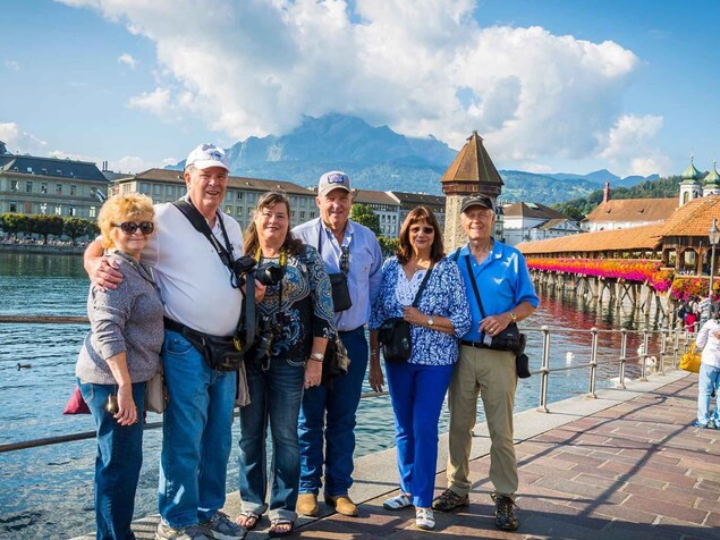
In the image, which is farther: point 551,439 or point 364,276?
point 551,439

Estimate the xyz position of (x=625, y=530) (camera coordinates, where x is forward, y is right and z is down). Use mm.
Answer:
(3944, 1539, 1513)

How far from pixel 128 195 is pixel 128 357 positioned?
705mm

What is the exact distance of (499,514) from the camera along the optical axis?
3.89 metres

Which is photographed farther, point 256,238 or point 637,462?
point 637,462

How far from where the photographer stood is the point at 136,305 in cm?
286

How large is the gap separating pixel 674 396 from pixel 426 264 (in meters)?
7.24

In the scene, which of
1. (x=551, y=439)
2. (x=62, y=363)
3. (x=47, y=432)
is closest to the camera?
(x=551, y=439)

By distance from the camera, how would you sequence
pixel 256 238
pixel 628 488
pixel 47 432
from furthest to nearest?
1. pixel 47 432
2. pixel 628 488
3. pixel 256 238

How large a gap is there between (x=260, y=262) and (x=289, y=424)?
0.90 m

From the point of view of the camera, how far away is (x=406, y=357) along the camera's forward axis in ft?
12.6

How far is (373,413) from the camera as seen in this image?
12.5 meters

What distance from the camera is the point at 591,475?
5.03m

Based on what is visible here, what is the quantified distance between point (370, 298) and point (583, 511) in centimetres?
189

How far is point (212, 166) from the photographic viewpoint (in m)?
3.23

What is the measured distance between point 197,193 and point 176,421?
109cm

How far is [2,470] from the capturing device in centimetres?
792

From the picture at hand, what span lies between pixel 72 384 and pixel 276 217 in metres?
12.7

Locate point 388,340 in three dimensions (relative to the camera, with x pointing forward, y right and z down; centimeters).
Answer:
(388, 16, 41)

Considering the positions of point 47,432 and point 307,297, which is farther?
point 47,432

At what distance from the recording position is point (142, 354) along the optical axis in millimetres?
2899

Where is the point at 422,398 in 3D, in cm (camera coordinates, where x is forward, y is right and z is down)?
(388, 36, 74)

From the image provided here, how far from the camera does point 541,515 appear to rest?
4.13m
